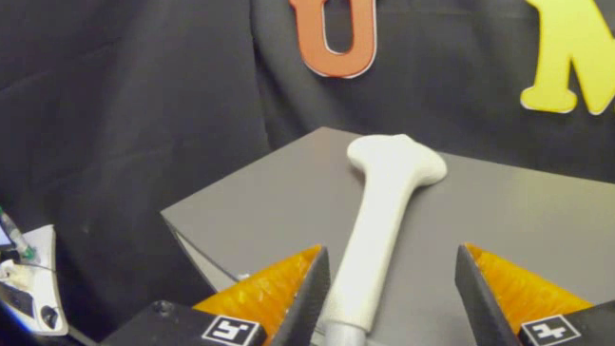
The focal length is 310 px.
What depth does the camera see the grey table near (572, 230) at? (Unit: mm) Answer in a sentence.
The grey table near (572, 230) has a depth from the camera of 202 mm.
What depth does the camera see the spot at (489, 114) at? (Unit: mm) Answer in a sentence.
The spot at (489, 114) has a depth from the camera of 535 mm.
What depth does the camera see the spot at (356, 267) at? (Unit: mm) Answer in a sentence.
The spot at (356, 267) has a depth from the camera of 198 mm.
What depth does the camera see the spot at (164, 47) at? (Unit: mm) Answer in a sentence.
The spot at (164, 47) has a depth from the camera of 680 mm.
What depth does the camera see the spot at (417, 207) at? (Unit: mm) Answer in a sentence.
The spot at (417, 207) has a depth from the camera of 287 mm.
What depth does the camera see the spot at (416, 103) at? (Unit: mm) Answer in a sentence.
The spot at (416, 103) has a depth from the camera of 620 mm.
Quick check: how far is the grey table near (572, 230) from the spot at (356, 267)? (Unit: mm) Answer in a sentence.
A straight line from the grey table near (572, 230) to the spot at (356, 267) would be 208 mm long.
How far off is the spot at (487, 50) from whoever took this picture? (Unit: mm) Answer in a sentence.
Measured from the camera, the spot at (487, 50) is 467 mm away.
